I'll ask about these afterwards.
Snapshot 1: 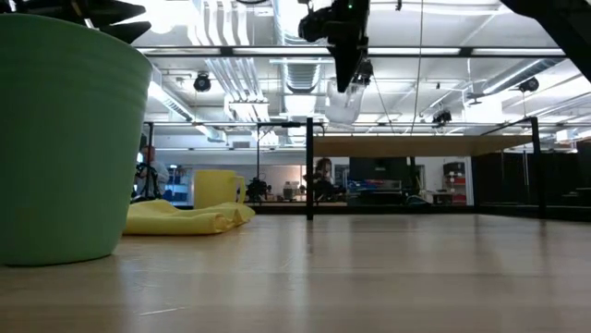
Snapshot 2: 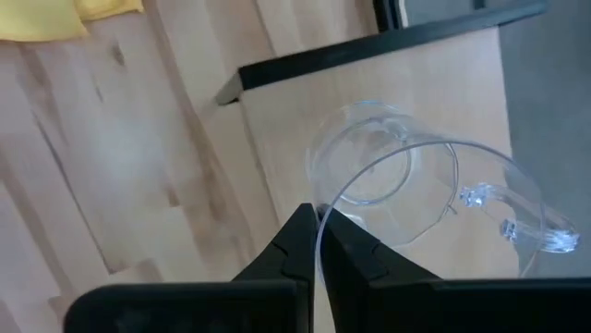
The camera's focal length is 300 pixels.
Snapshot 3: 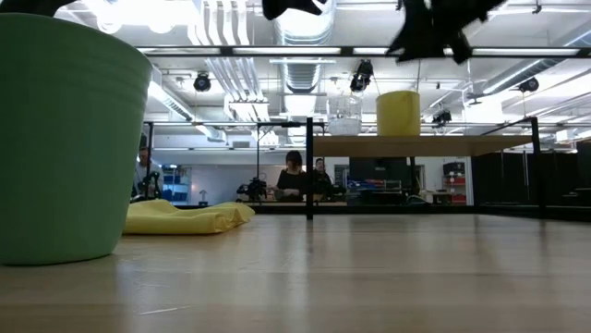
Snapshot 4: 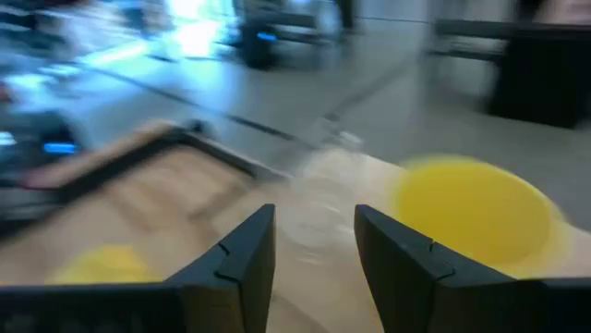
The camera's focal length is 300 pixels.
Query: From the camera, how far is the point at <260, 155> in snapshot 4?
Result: 226.9 cm
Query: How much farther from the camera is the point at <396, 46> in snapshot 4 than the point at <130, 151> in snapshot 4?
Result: 322.0 cm
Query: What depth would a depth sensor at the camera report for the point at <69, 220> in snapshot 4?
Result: 55.1 cm
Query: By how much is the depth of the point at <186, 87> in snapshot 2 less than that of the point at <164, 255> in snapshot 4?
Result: 16.1 cm
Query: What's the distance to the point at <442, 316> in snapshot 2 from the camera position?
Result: 3.8 cm
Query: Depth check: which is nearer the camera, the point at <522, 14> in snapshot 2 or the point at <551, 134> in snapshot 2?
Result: the point at <522, 14> in snapshot 2
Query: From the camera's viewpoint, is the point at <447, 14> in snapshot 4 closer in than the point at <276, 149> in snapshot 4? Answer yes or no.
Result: no
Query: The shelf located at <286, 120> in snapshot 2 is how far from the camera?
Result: 18.5 cm
